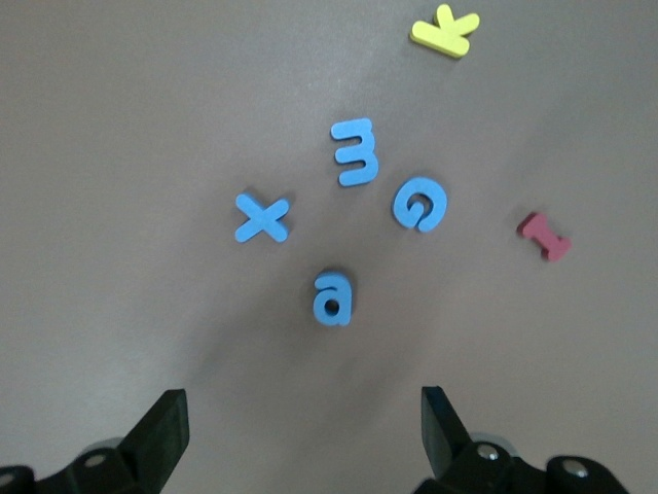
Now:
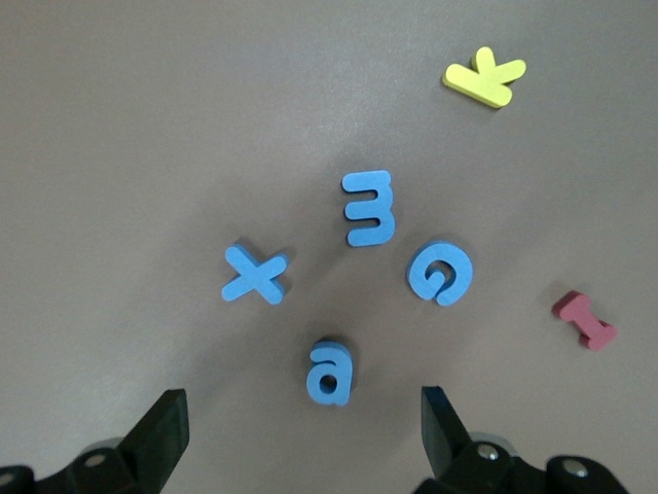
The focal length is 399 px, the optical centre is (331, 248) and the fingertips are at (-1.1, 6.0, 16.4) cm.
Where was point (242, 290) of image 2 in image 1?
[252, 232]
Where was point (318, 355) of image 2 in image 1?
[321, 282]
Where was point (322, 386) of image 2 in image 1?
[326, 310]
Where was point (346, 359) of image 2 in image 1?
[346, 285]
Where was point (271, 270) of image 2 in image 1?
[276, 212]
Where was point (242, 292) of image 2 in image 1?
[252, 234]
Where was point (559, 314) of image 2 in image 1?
[522, 232]
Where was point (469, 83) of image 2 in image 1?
[433, 38]
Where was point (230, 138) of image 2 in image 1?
[232, 100]
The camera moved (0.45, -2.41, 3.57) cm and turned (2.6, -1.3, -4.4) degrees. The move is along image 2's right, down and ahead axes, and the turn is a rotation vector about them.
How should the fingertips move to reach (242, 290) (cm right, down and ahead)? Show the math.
In image 1: (252, 232)
Lens distortion: small
Corrected for the turn = (252, 232) rotated by (-2.6, 1.3, 4.4) degrees = (262, 244)
Shift in y = 244 - 290 = -46 px
Pixels from centre = 244 - 248 = -4 px
Depth = (focal length * move down - pixels from centre * move ahead) / shift = (399 * (-2.41) - (-4) * 3.57) / (-46) = (-961.59 - (-14.28)) / (-46) = -947.31 / (-46) = 20.6 cm
Right of the camera = (x - centre x) * depth / focal length = (242 - 331) * 20.6 / 399 = -4.6 cm
Down from the camera = (y - centre y) * depth / focal length = (290 - 248) * 20.6 / 399 = 2.2 cm
From the fingertips = (right, down, depth) - fingertips = (-4.6, 2.2, 20.6) - (-1.1, 6.0, 16.4) = (-3.5, -3.8, 4.2) cm
If I closed now, would that point be between the fingertips? no
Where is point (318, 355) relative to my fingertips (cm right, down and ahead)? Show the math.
In image 1: (321, 282)
Lens distortion: small
Corrected for the turn = (321, 282) rotated by (-2.6, 1.3, 4.4) degrees = (327, 300)
Shift in y = 300 - 355 = -55 px
Pixels from centre = 300 - 248 = 52 px
Depth = (focal length * move down - pixels from centre * move ahead) / shift = (399 * (-2.41) - 52 * 3.57) / (-55) = (-961.59 - 185.64) / (-55) = -1147.23 / (-55) = 20.9 cm
Right of the camera = (x - centre x) * depth / focal length = (318 - 331) * 20.9 / 399 = -0.7 cm
Down from the camera = (y - centre y) * depth / focal length = (355 - 248) * 20.9 / 399 = 5.6 cm
From the fingertips = (right, down, depth) - fingertips = (-0.7, 5.6, 20.9) - (-1.1, 6.0, 16.4) = (0.4, -0.4, 4.5) cm
If I closed now, would that point be between the fingertips? no
